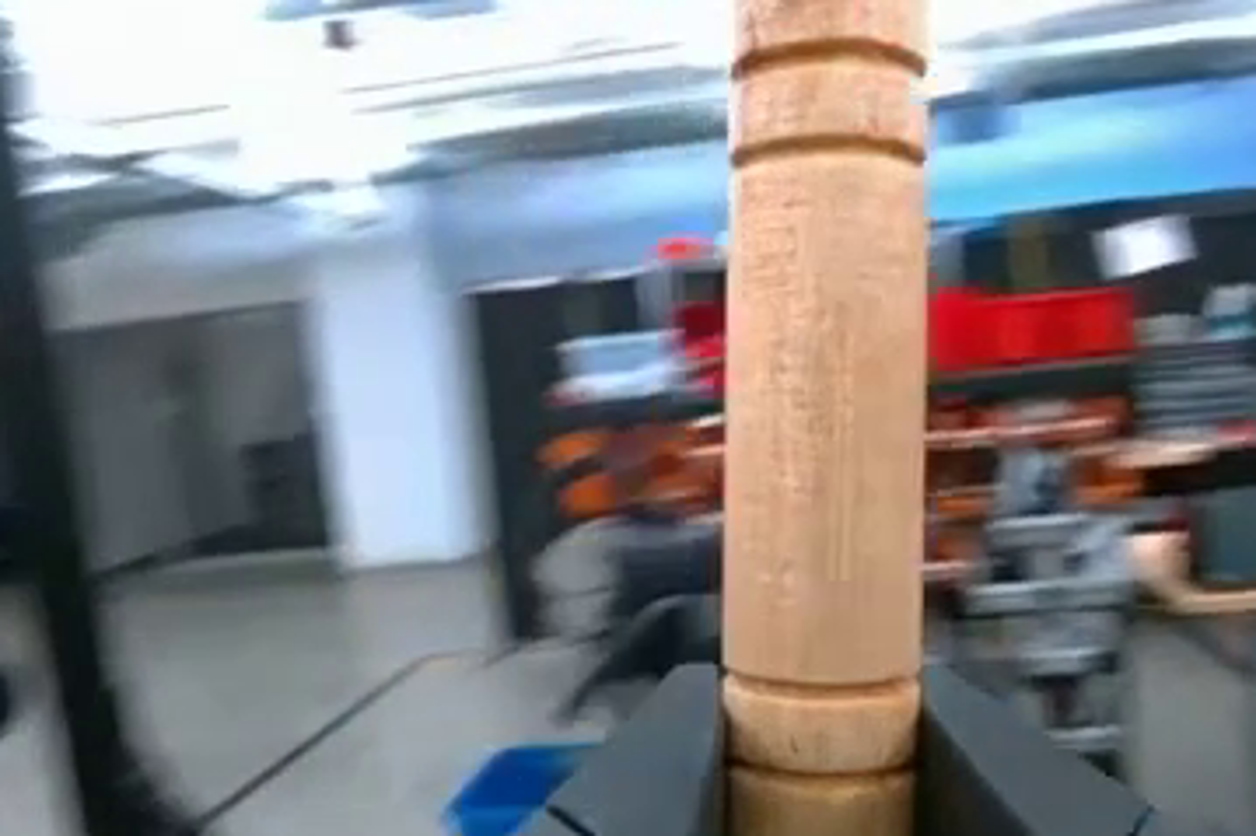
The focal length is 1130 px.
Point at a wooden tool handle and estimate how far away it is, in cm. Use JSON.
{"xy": [830, 68], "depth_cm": 8.7}
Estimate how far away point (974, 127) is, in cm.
455.6
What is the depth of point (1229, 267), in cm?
453.3
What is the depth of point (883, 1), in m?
0.088
